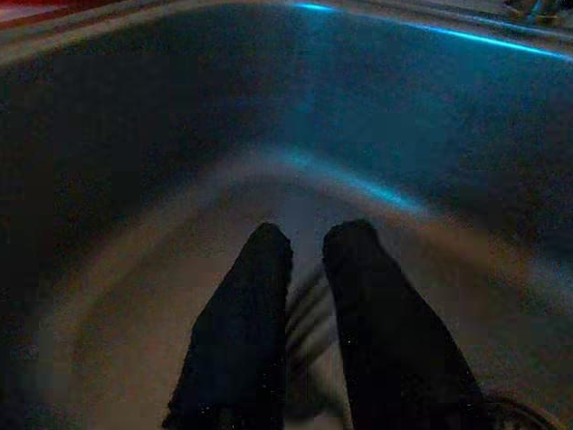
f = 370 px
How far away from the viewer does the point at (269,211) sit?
354 millimetres
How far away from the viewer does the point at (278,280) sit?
74 millimetres
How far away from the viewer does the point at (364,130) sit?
327 millimetres
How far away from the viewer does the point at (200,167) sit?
351 millimetres
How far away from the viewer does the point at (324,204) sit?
358 millimetres
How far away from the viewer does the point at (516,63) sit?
245 millimetres
